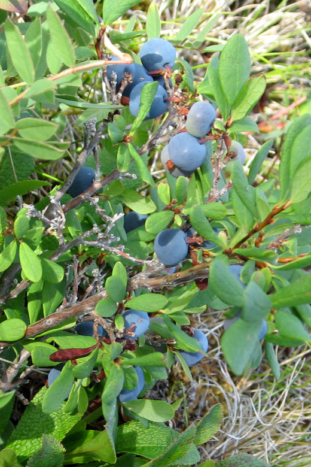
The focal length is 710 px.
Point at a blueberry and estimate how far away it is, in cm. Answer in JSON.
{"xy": [155, 105], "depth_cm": 17.7}
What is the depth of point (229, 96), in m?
0.168
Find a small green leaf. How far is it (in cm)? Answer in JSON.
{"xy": [234, 67], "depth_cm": 16.5}
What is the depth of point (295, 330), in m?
0.137
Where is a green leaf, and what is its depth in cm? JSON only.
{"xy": [39, 427], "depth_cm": 21.0}
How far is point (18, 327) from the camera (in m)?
0.186
